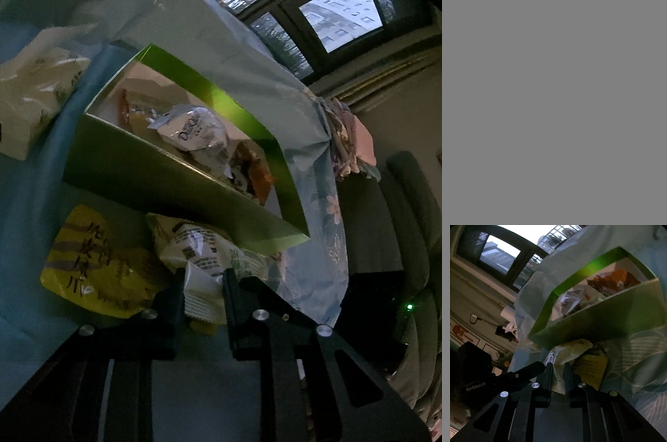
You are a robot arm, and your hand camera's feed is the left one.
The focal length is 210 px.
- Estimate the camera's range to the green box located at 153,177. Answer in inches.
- 5.6 inches.
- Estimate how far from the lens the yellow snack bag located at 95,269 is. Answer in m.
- 0.114 metres.
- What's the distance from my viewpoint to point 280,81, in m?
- 0.452 metres.
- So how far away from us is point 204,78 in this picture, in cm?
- 24.5 centimetres.
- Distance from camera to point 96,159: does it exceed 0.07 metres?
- Yes.
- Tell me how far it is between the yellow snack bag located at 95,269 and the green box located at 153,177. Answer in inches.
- 3.0 inches.
